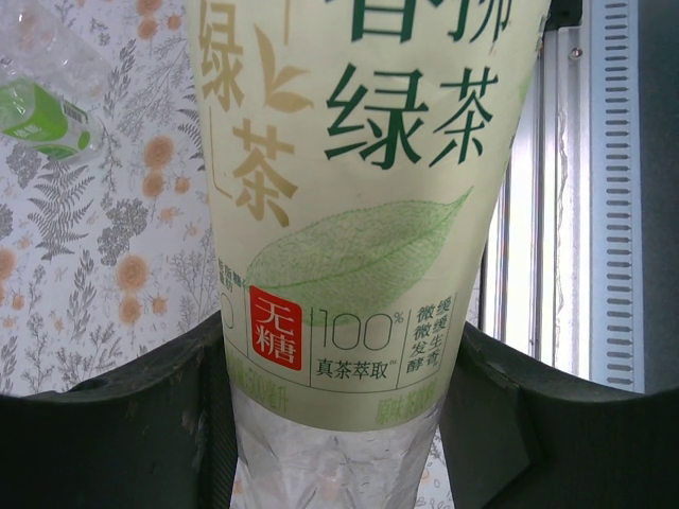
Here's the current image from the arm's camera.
depth at the surface at (223, 147)	2.6 in
the surface at (101, 299) observed depth	18.8 in
the surface at (535, 23) depth from viewpoint	2.4 in
